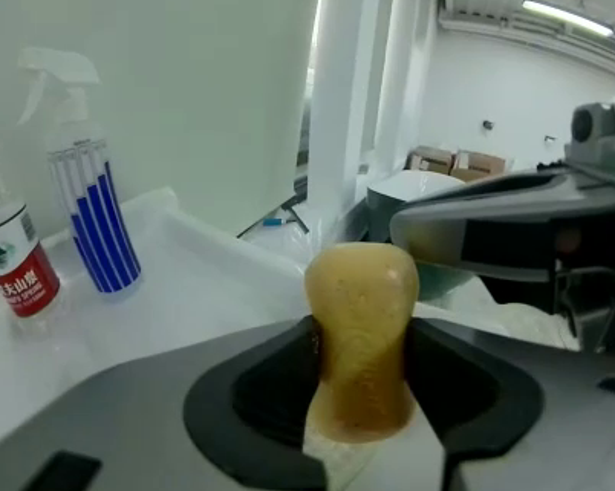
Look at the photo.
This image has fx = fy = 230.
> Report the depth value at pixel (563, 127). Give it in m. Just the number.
2.131
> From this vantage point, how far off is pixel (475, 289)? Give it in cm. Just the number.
127.7
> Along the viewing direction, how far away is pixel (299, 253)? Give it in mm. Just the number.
825
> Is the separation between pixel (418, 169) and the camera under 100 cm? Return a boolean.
False
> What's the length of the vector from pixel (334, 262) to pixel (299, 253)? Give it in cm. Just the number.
73.0
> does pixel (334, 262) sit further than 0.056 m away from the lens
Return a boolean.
True
